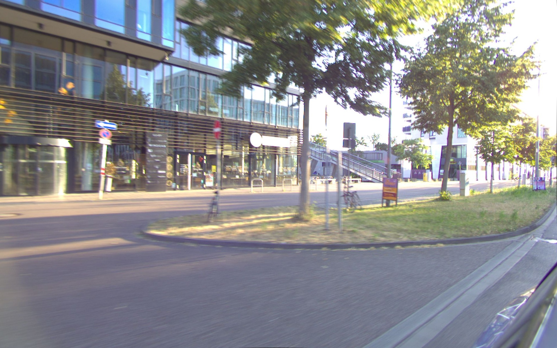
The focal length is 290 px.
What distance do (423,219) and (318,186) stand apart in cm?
1679

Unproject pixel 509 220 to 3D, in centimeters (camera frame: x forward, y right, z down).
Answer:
(798, 651, 134)

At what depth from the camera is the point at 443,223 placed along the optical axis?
7.31m

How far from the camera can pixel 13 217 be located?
8485 mm

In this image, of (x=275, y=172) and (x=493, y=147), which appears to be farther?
(x=275, y=172)

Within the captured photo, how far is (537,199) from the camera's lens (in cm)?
1327

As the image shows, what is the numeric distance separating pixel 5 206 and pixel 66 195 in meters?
3.97

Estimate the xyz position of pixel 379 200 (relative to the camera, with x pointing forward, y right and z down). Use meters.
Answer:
(14.94, 5.45, 1.51)

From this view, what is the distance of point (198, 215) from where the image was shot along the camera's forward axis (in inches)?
370

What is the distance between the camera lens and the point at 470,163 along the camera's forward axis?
183 ft

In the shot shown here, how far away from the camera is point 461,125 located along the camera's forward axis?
14.7 meters

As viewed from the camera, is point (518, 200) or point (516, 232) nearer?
point (516, 232)

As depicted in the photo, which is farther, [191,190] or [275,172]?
[275,172]

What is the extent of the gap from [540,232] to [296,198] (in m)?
10.0

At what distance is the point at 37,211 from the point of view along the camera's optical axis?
966 cm

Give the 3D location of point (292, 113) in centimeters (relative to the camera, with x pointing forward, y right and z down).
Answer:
(2566, 162, -494)

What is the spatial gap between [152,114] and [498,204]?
59.4 feet

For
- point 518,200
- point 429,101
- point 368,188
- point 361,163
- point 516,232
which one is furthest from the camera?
point 361,163

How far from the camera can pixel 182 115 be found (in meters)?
19.2

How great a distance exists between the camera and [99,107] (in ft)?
52.1

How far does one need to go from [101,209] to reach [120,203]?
1.71m

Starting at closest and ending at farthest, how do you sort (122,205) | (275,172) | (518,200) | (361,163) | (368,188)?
(122,205) < (518,200) < (368,188) < (275,172) < (361,163)

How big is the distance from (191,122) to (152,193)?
5.55 metres
